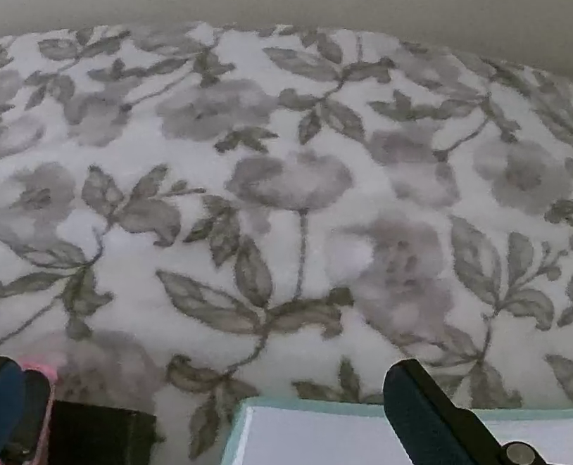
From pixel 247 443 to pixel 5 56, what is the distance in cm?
38.5

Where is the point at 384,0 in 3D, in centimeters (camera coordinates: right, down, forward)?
(9.2, -19.4, 32.6)

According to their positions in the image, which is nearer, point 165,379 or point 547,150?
point 165,379

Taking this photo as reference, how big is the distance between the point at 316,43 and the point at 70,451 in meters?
0.309

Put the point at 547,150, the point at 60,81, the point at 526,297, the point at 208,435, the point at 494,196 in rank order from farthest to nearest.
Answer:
1. the point at 60,81
2. the point at 547,150
3. the point at 494,196
4. the point at 526,297
5. the point at 208,435

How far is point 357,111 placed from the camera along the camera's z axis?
276mm

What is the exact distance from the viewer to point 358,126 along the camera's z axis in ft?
0.880

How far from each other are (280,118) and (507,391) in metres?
0.208

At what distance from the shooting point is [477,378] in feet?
0.631

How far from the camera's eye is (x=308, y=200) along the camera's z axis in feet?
0.786

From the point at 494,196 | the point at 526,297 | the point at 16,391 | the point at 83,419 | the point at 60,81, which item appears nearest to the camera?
the point at 16,391

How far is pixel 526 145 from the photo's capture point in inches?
10.52

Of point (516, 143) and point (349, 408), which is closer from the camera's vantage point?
point (349, 408)

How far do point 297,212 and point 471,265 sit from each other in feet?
0.325

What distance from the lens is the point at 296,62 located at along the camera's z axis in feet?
0.984

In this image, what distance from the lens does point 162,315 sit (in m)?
0.203

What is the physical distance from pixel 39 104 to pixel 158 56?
0.330 feet

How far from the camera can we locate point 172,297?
0.208 m

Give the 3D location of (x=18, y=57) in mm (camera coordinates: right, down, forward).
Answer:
(-237, -164, 316)

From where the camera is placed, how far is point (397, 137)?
0.265m

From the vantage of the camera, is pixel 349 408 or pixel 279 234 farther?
pixel 279 234

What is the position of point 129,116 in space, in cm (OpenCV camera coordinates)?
(-10.5, -8.0, 27.2)
